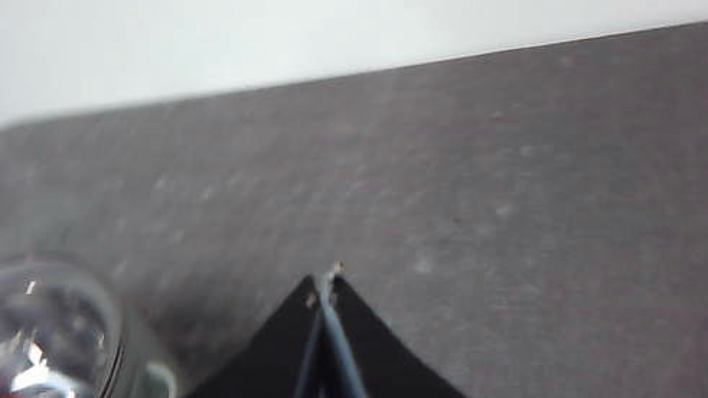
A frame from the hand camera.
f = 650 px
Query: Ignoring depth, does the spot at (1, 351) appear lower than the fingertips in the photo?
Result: Yes
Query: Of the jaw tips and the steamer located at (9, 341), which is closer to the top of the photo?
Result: The jaw tips
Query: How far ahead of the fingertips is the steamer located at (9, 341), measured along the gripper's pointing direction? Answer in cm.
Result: ~29.7 centimetres
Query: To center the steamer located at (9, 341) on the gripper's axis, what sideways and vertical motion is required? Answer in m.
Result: Left: 0.236 metres, then down: 0.228 metres
